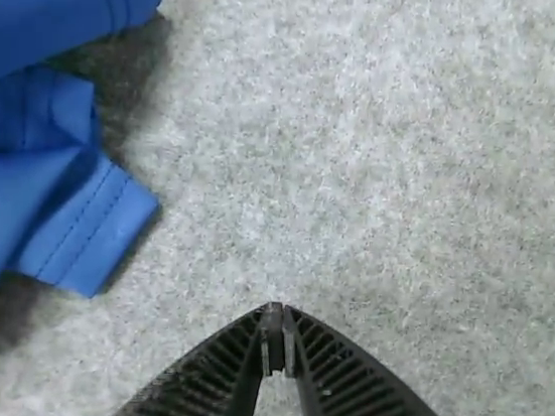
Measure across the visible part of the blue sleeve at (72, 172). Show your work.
True size: about 6.0 cm
Opposite edges: (72, 77), (72, 289)
Size in pixels = 289 - 77 = 212 px
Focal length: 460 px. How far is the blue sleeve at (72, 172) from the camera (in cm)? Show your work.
Depth = focal length * true size / size in pixels = 460 * 6.0 / 212 = 13.0 cm
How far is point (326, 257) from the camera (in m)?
0.151
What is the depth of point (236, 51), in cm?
15.2
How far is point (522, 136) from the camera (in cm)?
15.9
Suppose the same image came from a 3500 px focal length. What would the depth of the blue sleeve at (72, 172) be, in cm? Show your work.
Depth = focal length * true size / size in pixels = 3500 * 6.0 / 212 = 99.1 cm
